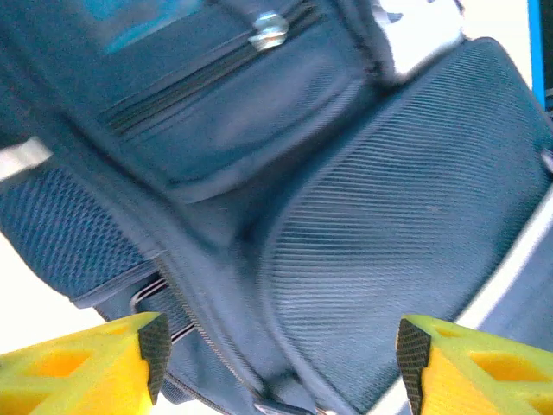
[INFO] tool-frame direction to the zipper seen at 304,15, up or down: Up.
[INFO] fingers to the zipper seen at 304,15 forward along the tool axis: 0.111 meters.
